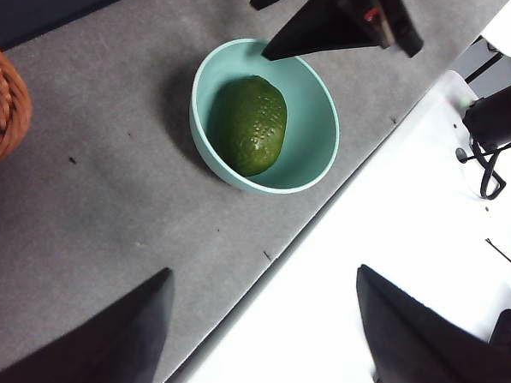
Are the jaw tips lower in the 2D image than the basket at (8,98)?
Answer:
yes
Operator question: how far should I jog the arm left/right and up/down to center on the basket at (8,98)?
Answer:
5.2 inches to the left / 1.7 inches up
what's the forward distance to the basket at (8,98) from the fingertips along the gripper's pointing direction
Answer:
3.7 inches
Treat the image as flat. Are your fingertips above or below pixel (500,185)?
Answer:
below
